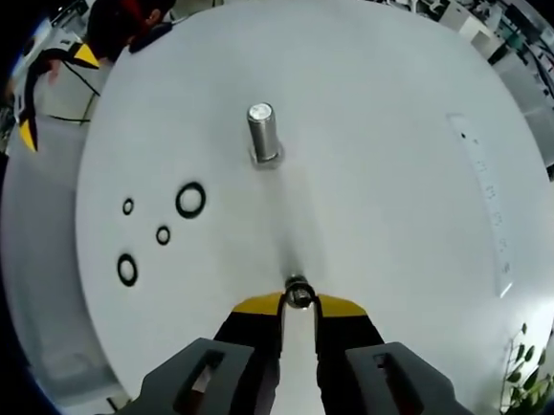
**dist the spot at pixel (301, 203) to the large bolt at (262, 134)?**
Approx. 7.0cm.

**Camera-wise, the washers at (189, 200) or the large bolt at (262, 134), which is closer?**
The large bolt.

**From this vantage point, how far off is the small bolt at (297, 291)?**
Approx. 11.9cm.

**Compute the depth of the spot at pixel (371, 288) in camera coordinates.**
Approx. 15.7cm.

**How far apart, point to point, are the small bolt at (297, 291) and the washers at (189, 200)?**
Approx. 12.8cm.

**I need to know which of the spot at pixel (380, 318) and the spot at pixel (160, 207) is farther from the camera.**
The spot at pixel (160, 207).

**How much farther from the camera is the spot at pixel (202, 131) than the spot at pixel (348, 285)?**
Approx. 3.9cm.

